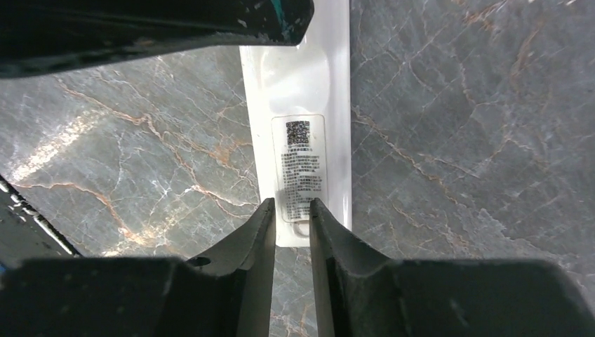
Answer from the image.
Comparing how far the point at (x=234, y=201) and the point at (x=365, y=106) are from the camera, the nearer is the point at (x=365, y=106).
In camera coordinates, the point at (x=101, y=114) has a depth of 0.170 m.
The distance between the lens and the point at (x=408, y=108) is 0.153 m.
